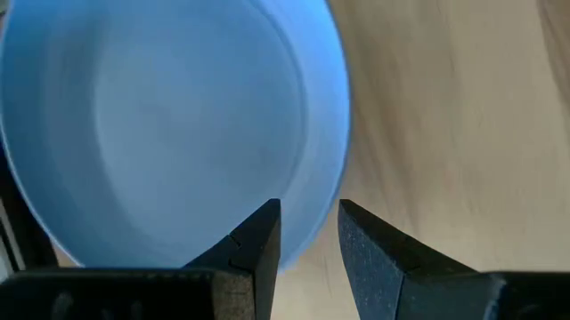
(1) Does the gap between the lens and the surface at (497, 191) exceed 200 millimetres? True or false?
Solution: false
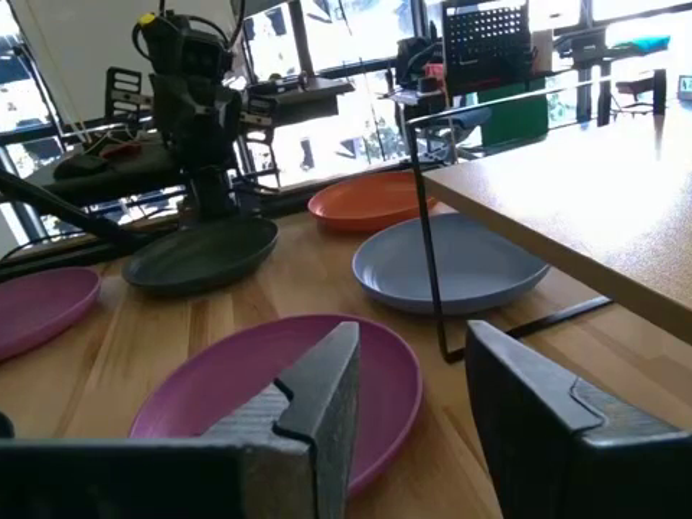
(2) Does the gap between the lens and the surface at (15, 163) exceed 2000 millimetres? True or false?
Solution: true
